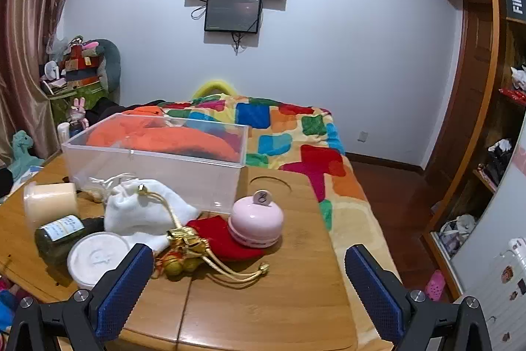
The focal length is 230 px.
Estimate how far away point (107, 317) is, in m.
0.056
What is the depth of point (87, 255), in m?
0.158
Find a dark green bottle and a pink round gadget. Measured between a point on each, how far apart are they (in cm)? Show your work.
Dark green bottle: pixel (61, 233), depth: about 15.3 cm
Pink round gadget: pixel (255, 219), depth: about 23.3 cm
Gap in the image plane: about 17.8 cm
Depth gap = 23.3 - 15.3 = 8.0 cm
Straight-line distance = sqrt(gap in the image plane^2 + depth gap^2) = sqrt(17.8^2 + 8.0^2) = 19.5 cm
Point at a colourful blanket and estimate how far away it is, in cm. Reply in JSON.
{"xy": [289, 129], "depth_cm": 82.5}
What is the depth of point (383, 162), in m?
1.947
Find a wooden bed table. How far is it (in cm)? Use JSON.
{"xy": [259, 307], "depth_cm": 18.4}
